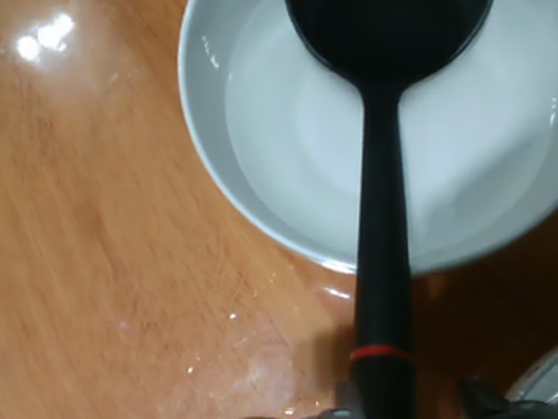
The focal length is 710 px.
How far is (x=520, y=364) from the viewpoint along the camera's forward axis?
342mm

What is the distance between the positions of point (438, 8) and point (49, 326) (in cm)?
25.2

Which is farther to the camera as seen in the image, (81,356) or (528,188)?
(81,356)

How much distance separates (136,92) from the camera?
0.393 m

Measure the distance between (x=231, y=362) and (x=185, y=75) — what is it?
14.4 centimetres

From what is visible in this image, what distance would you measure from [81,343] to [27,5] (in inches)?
7.59

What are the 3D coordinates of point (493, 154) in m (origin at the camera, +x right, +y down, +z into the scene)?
(0.103, -0.026, 0.343)

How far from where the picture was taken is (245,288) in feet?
1.196

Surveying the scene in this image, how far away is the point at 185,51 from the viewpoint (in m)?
0.315

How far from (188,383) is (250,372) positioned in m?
0.032

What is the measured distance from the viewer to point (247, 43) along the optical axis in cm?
35.6

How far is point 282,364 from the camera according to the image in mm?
355

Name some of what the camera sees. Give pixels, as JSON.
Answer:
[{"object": "red ring", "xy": [381, 351]}]

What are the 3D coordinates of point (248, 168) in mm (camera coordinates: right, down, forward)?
(-14, -19, 334)

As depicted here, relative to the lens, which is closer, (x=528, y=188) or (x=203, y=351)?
(x=528, y=188)

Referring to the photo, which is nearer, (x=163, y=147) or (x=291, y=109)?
(x=291, y=109)

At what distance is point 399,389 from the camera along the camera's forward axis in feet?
0.759

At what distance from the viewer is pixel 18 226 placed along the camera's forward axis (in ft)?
1.261
